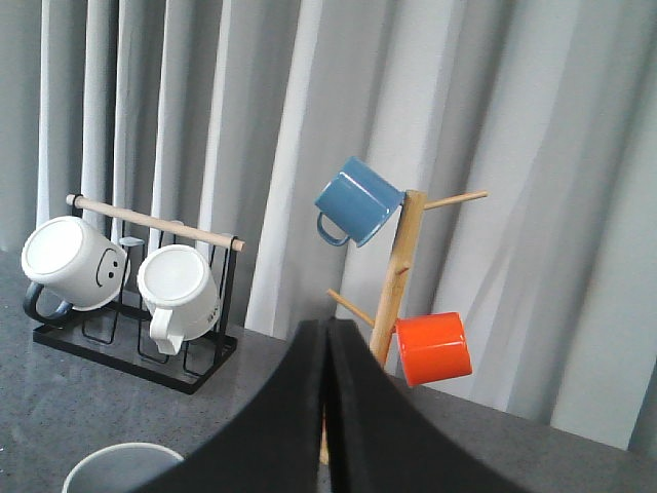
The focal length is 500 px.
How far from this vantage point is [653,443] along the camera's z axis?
0.641 metres

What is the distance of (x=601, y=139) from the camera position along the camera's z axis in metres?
0.599

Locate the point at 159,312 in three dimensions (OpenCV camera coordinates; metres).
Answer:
(-0.174, 0.082, 0.534)

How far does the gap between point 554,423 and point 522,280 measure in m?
0.200

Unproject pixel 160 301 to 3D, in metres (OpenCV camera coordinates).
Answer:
(-0.173, 0.070, 0.533)

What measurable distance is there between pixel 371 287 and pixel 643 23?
44.5 centimetres

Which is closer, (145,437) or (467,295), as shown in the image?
(145,437)

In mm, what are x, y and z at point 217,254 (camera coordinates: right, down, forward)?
(-140, 26, 658)

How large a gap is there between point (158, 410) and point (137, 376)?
2.62 inches

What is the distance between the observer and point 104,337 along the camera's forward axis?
0.661 metres

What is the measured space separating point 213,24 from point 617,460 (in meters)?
0.748

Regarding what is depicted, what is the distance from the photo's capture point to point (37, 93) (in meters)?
0.795

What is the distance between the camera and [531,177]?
59.3 centimetres

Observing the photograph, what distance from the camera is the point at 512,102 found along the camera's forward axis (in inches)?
23.23

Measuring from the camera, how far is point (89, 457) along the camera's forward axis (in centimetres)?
35.2

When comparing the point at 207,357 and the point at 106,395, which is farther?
the point at 207,357

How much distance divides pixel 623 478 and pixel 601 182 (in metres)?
0.345

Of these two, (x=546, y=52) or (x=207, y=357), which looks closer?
(x=546, y=52)

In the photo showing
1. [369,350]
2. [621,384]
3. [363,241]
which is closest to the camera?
[369,350]

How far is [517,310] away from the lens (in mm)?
645

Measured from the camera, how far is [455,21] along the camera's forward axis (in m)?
0.577

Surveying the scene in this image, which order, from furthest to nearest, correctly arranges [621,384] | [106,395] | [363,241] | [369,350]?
[621,384], [106,395], [363,241], [369,350]
